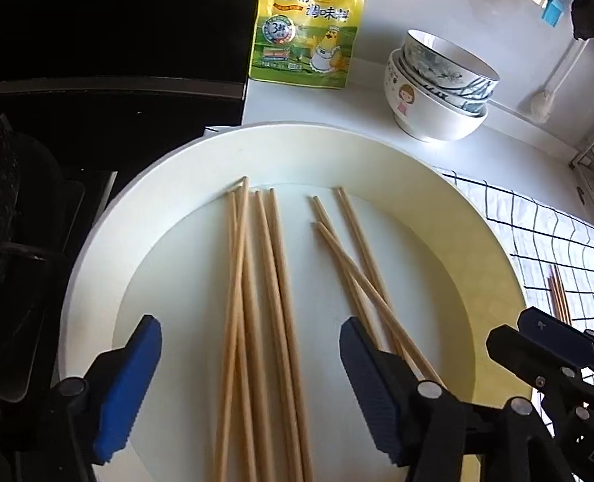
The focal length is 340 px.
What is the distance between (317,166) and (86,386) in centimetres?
22.3

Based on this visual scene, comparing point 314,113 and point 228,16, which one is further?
point 314,113

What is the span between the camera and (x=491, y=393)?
0.662ft

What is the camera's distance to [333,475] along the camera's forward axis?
17.1 cm

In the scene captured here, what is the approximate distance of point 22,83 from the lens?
0.29m

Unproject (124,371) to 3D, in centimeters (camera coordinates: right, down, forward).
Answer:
(-4.6, 3.6, 7.8)

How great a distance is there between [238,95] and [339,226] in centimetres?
20.1

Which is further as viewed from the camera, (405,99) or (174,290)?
(405,99)

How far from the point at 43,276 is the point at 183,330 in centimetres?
9.8

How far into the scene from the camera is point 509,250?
1.107ft

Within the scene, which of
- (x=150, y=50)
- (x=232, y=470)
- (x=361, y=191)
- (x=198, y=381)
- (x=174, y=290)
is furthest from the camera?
(x=150, y=50)

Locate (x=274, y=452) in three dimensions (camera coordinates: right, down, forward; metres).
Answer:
(-0.009, 0.123, 0.169)

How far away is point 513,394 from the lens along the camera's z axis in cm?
18.2

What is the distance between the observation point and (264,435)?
171 millimetres

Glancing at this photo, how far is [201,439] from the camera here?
164 millimetres

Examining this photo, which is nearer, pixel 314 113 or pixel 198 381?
pixel 198 381

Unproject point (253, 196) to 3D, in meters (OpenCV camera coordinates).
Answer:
(-0.032, -0.033, 0.252)

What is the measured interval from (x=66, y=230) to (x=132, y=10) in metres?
0.23

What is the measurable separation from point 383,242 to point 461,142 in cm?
27.1

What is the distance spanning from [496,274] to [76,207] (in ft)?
1.09

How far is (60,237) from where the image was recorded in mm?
181

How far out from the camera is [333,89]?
1.332 ft

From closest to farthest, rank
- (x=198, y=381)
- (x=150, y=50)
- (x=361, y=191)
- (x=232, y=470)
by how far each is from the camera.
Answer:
(x=232, y=470) < (x=198, y=381) < (x=361, y=191) < (x=150, y=50)
